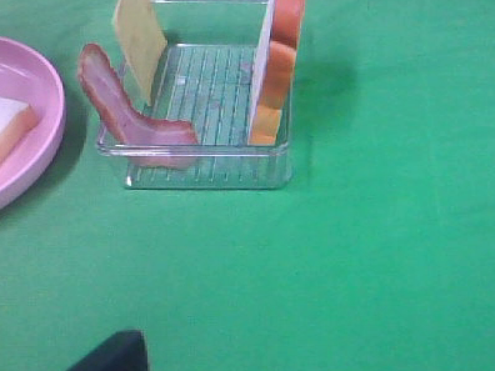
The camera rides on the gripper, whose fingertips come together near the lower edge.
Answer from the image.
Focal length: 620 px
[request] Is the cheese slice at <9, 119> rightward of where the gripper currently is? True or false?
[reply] false
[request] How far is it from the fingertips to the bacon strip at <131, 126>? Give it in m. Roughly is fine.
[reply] 0.38m
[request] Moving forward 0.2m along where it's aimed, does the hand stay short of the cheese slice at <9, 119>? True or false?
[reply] true
